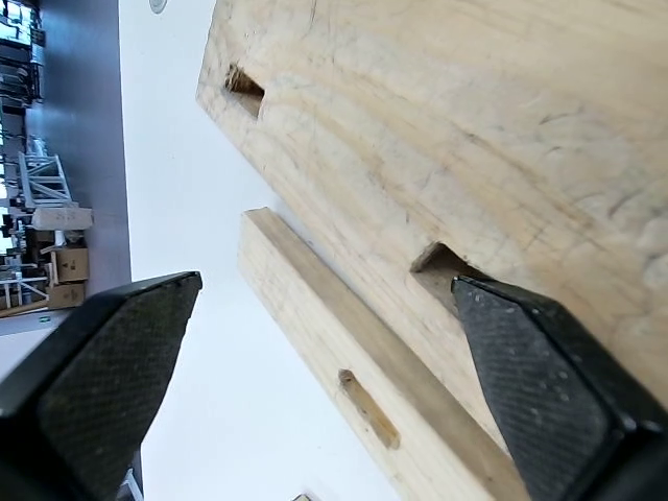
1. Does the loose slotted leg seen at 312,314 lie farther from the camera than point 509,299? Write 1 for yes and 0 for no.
1
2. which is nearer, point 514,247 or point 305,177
Comparing point 514,247 and point 305,177, the smaller distance from the camera belongs to point 514,247.
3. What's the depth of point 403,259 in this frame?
Along the camera's viewing axis, point 403,259 is 4 inches out.
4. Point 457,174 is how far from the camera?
Point 457,174 appears at a camera distance of 4 inches.
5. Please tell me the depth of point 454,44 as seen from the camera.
Measured from the camera, point 454,44 is 4 inches away.
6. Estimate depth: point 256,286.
The range from the camera to point 256,286 is 6 inches.
